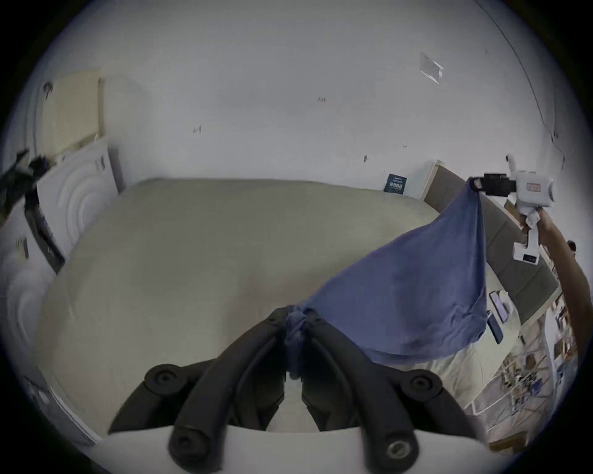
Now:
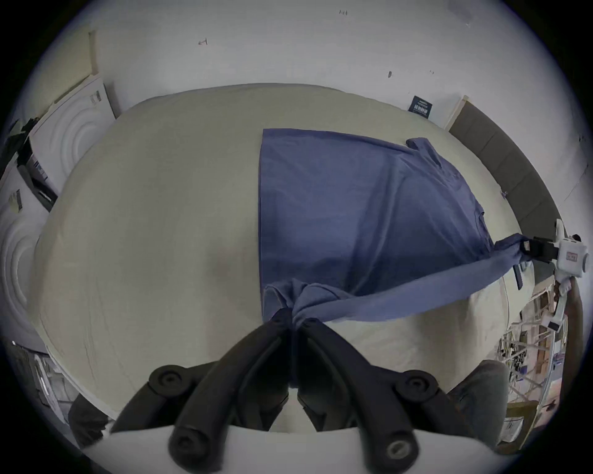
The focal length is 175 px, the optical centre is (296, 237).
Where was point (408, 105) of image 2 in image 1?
[383, 185]
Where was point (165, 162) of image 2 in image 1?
[167, 280]
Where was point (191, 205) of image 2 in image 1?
[195, 332]
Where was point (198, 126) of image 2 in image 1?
[192, 241]
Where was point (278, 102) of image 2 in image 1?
[262, 212]
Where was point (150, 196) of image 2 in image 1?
[160, 314]
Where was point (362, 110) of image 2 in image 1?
[338, 209]
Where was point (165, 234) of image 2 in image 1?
[178, 352]
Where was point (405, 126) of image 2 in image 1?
[378, 218]
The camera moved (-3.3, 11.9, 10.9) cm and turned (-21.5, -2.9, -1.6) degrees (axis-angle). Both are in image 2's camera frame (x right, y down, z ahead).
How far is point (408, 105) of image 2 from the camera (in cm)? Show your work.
Match in image 1: (383, 185)
Lens distortion: too large to triangulate
Depth ≈ 73.8 cm
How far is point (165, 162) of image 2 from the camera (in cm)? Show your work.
Match in image 1: (167, 280)
Lens distortion: too large to triangulate
Depth ≈ 28.0 cm
